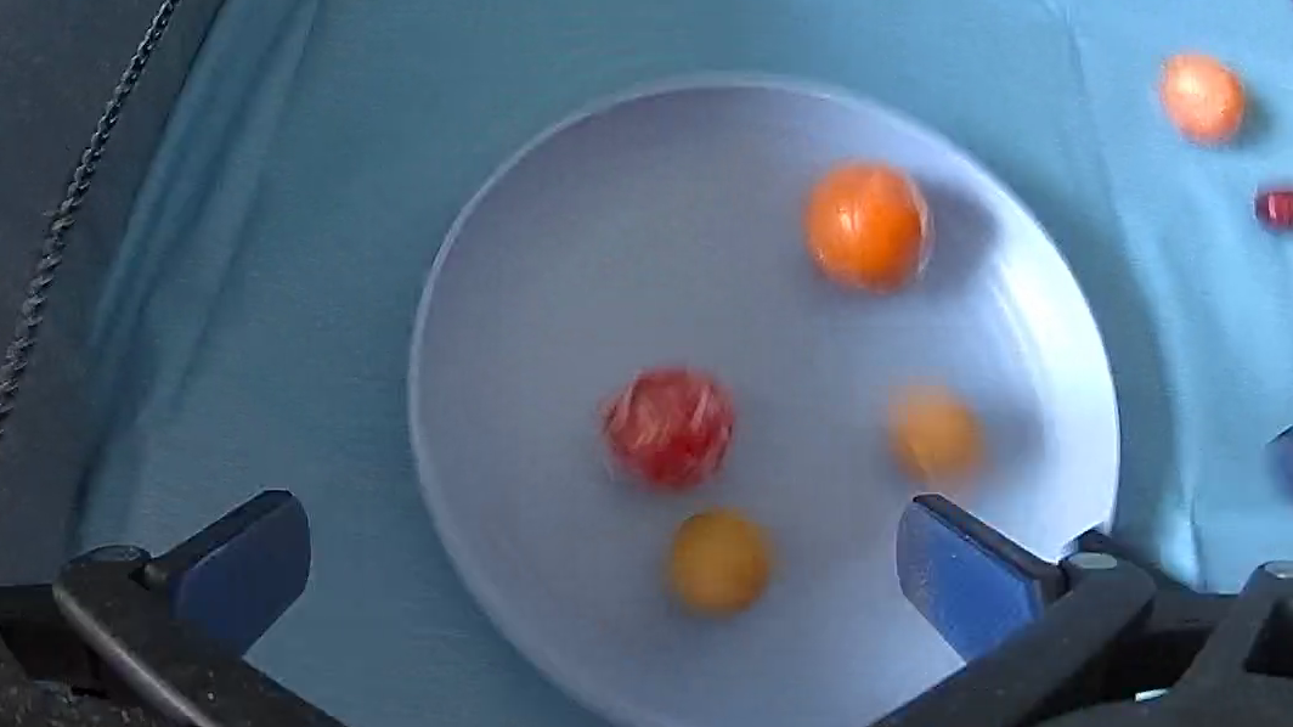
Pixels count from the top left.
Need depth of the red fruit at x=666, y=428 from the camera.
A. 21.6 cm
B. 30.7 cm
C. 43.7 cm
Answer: A
